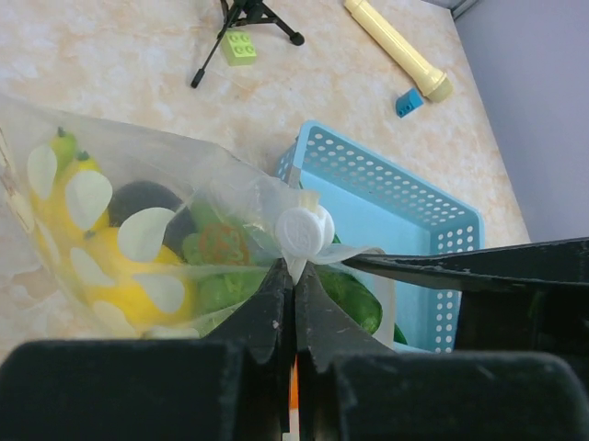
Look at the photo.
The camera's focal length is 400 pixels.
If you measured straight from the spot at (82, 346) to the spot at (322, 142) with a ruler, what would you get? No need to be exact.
around 44 cm
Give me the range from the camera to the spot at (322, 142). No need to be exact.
around 45 cm
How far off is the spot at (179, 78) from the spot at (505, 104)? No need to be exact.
around 68 cm
